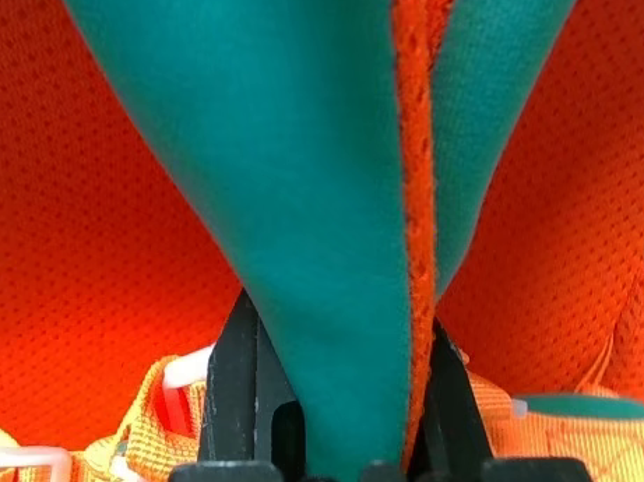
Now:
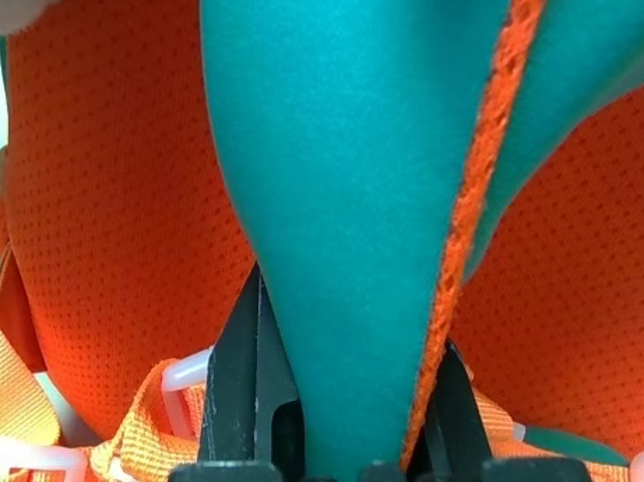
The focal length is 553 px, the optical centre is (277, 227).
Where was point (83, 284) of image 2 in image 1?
out of view
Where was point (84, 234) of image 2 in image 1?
out of view
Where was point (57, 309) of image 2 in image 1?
out of view
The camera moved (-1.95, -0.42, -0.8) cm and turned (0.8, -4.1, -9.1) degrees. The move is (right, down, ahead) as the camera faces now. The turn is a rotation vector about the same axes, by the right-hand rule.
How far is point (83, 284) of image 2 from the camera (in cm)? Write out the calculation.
Match in image 1: out of view, so can't triangulate
Depth by eye ≈ 14.8 cm
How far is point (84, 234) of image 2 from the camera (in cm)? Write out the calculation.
Match in image 1: out of view, so can't triangulate
Depth by eye ≈ 14.2 cm
